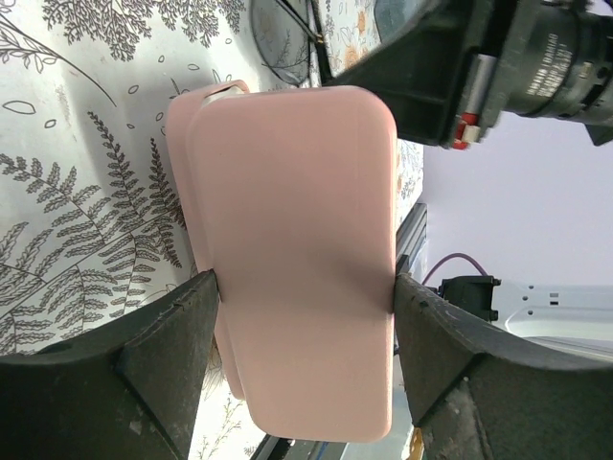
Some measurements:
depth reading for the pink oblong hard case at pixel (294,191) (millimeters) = 125
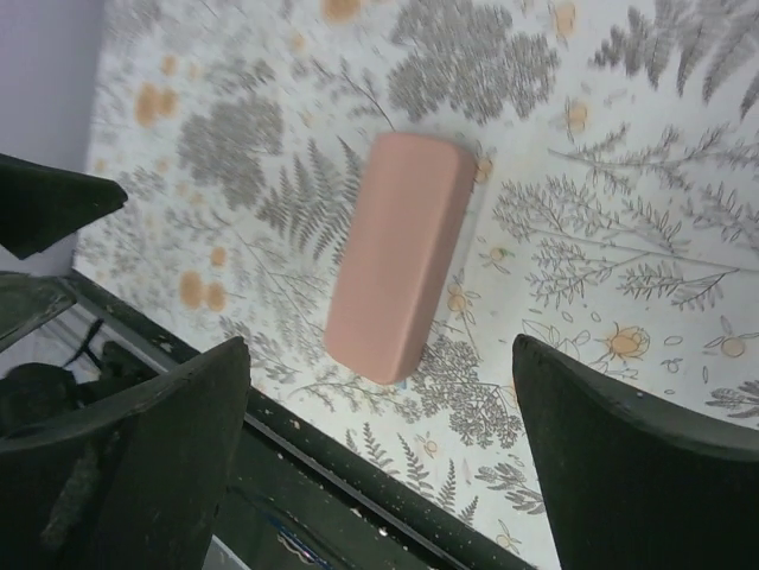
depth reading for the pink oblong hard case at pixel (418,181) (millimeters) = 290
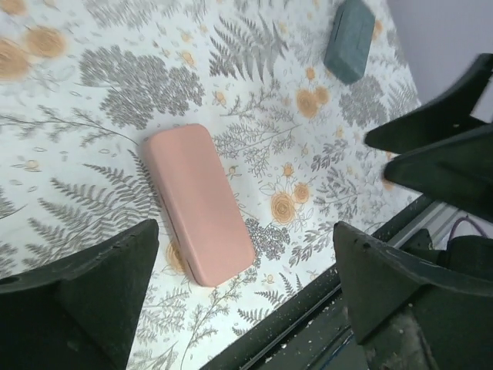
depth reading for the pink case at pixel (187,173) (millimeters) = 297
